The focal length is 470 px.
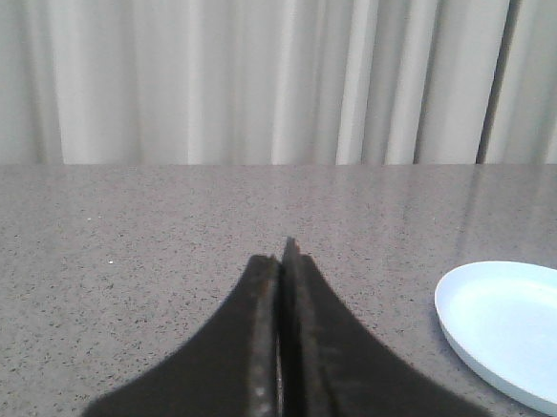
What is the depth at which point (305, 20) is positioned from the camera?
0.660 m

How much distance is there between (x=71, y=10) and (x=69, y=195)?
0.803 ft

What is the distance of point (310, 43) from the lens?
682 millimetres

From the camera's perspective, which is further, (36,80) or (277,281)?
(36,80)

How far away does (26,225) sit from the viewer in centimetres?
52.7

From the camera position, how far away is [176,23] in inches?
25.45

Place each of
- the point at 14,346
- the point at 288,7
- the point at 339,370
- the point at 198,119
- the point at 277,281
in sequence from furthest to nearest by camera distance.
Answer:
the point at 198,119, the point at 288,7, the point at 14,346, the point at 277,281, the point at 339,370

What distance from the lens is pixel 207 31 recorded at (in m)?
0.654

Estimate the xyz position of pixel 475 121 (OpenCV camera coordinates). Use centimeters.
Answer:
(32.5, -14.4, 76.8)

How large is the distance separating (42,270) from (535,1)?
76.2 centimetres

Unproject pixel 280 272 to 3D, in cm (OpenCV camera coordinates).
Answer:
(0.0, 1.6, 11.6)

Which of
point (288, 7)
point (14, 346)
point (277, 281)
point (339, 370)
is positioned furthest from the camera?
point (288, 7)

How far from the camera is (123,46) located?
66.2cm

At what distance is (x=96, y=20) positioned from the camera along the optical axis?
2.072ft

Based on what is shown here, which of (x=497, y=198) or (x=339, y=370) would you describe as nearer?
(x=339, y=370)

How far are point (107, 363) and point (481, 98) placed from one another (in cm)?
67.2

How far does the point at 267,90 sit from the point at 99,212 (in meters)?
0.307

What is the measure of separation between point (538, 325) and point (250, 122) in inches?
19.12

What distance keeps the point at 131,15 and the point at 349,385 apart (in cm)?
69.2

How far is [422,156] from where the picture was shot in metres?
0.811

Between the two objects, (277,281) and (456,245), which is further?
(456,245)

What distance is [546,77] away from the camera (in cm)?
77.1

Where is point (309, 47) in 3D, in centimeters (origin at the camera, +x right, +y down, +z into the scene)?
(4.5, -24.0, 68.4)
